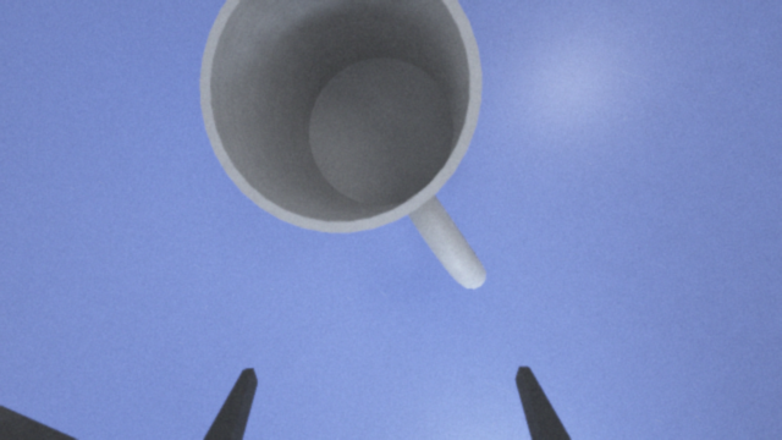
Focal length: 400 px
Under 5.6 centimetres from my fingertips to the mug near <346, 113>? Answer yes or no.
No
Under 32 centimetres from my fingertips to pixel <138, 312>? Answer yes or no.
Yes
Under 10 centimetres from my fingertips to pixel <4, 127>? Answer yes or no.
No
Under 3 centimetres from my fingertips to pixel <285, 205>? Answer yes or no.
No
